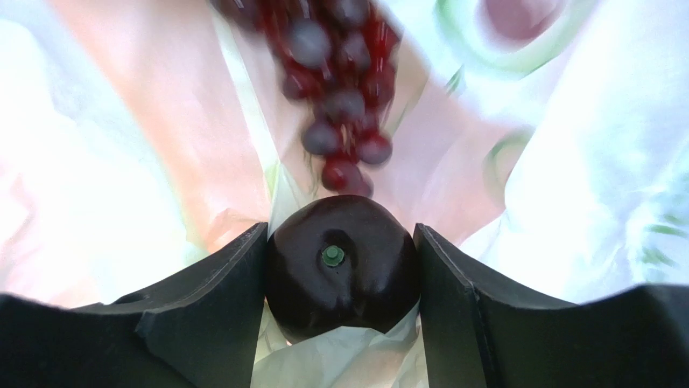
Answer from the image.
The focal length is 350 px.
**Question:** Estimate, in the real 3D scene, the distance from the dark round fruit at pixel (344, 262) to the spot at pixel (465, 277). [cm]
**Answer:** 4.4 centimeters.

**Question:** In this picture, how far from the camera is the dark round fruit at pixel (344, 262)? [cm]
**Answer:** 11.8 centimeters.

**Question:** Which is farther from the spot the photo was taken from, the spot at pixel (27, 47) or the spot at pixel (294, 286)?
**Answer:** The spot at pixel (27, 47).

